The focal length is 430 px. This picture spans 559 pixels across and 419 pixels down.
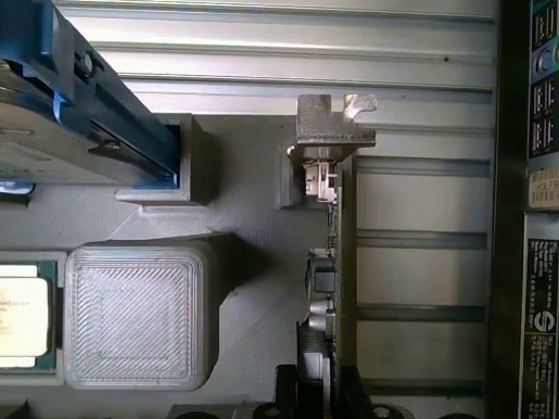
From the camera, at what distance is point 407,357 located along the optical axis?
0.226 m

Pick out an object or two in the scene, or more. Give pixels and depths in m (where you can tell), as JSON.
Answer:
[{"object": "square silver processor chip", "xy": [2, 313], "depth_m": 0.203}, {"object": "gpu", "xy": [341, 275]}, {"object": "grey holder tray", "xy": [248, 221], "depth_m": 0.223}, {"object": "ribbed grey block", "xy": [136, 317], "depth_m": 0.080}]

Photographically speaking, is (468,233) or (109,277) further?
(468,233)

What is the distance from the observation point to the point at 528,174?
0.209m

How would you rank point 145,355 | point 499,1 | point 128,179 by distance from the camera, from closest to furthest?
point 145,355 → point 128,179 → point 499,1

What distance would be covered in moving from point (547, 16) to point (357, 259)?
147 mm

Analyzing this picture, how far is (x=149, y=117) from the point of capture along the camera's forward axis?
149 millimetres

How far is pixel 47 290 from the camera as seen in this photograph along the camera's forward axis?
0.205 meters

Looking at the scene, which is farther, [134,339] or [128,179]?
[128,179]

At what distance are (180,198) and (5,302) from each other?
10.4cm

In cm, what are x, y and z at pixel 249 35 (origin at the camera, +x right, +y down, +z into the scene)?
(-1.7, -9.5, 23.3)

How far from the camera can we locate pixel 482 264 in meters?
0.228

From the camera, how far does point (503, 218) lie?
0.210m

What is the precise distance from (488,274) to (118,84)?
18.8 centimetres

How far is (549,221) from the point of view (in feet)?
0.685

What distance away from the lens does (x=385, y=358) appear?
0.742 ft

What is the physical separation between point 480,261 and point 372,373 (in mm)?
84

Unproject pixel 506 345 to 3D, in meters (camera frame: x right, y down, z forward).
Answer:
(0.112, 0.067, 0.208)
